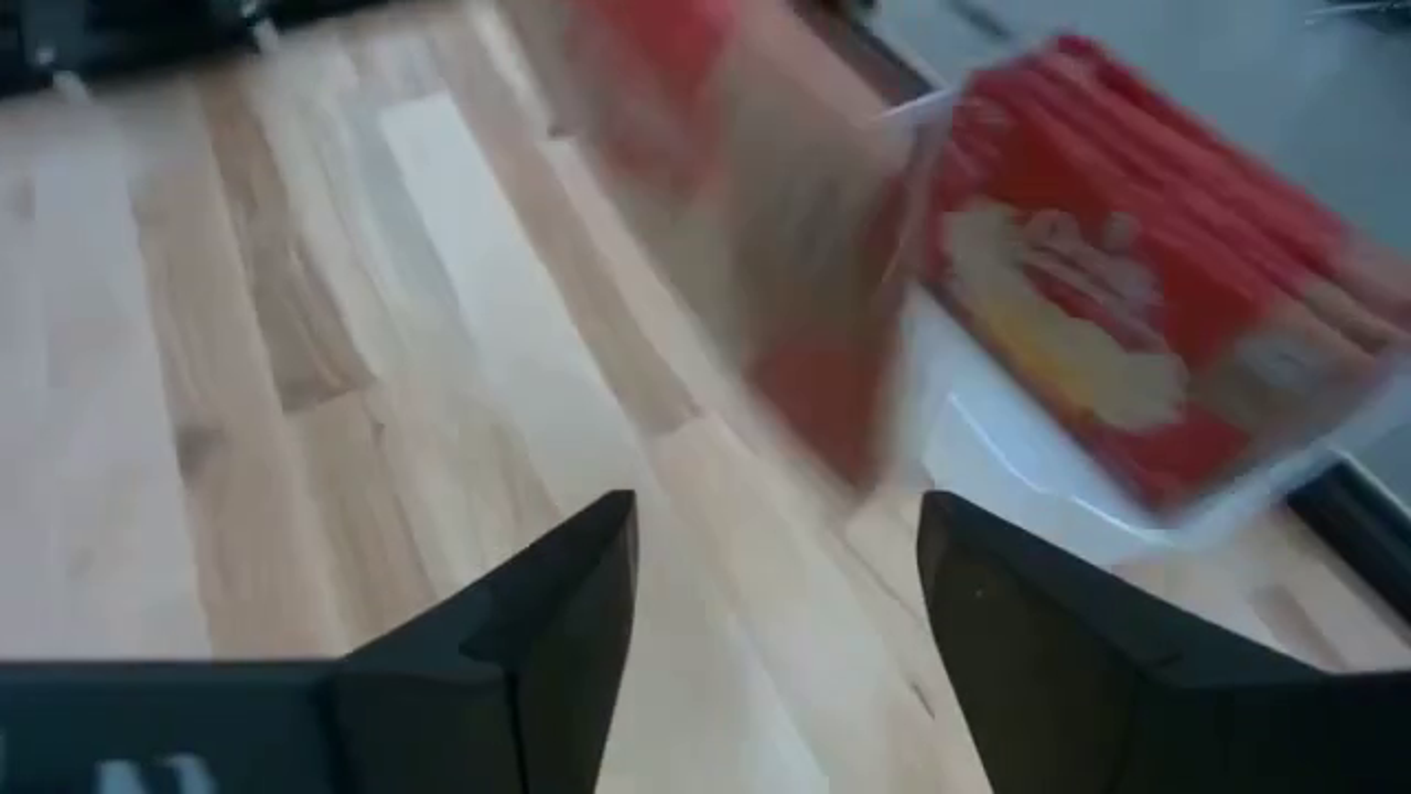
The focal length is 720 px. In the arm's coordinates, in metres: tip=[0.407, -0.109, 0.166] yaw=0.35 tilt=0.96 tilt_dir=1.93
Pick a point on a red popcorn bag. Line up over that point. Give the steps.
Red popcorn bag: at (1173, 296)
Where the gripper would land: (751, 725)
Gap right in the picture ~ 0.145 m
Gap up in the picture ~ 0.121 m
Picture right, in the arm's axes = (cos(yaw), sin(yaw)) = (cos(0.35), sin(0.35)) = (0.939, 0.343)
Picture up, in the arm's axes = (-sin(yaw), cos(yaw)) = (-0.343, 0.939)
Move = gap right * picture right + gap up * picture up = 0.145 * (0.939, 0.343) + 0.121 * (-0.343, 0.939) = (0.095, 0.163) m
New position = tip + move = (0.407, -0.109) + (0.095, 0.163) = (0.502, 0.054) m
Length of the move = sqrt(0.095**2 + 0.163**2) = 0.189 m
Lined up already (within 0.02 m)? 0.189 >= 0.02, so no
